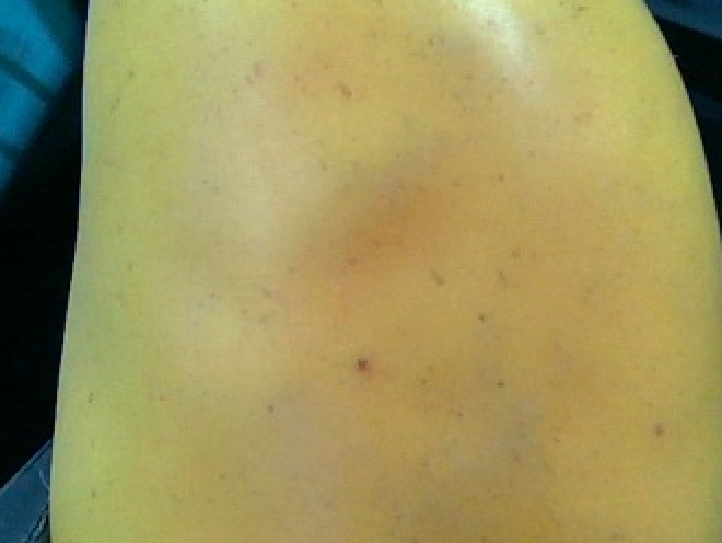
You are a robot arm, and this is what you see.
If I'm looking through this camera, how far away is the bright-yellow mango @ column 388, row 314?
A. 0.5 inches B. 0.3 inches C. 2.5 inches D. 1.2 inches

C.

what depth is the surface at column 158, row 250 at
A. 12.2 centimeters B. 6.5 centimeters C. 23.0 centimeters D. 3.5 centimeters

B.

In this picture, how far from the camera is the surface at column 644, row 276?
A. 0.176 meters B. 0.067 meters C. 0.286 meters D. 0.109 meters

B.

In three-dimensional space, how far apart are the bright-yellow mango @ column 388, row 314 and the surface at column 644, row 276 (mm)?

20 millimeters

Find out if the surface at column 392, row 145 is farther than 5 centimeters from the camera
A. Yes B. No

A.

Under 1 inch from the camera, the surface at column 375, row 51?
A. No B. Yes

A.

